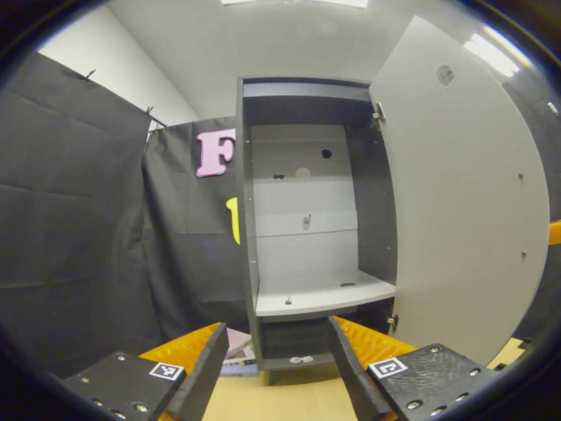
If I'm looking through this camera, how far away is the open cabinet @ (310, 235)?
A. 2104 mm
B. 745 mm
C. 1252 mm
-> B. 745 mm
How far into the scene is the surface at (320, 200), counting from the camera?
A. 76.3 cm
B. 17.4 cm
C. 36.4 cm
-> A. 76.3 cm
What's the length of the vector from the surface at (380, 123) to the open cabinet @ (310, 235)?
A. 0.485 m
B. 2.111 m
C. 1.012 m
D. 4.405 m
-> A. 0.485 m
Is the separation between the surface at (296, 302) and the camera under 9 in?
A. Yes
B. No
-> B. No
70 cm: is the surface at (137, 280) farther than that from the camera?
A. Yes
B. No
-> A. Yes
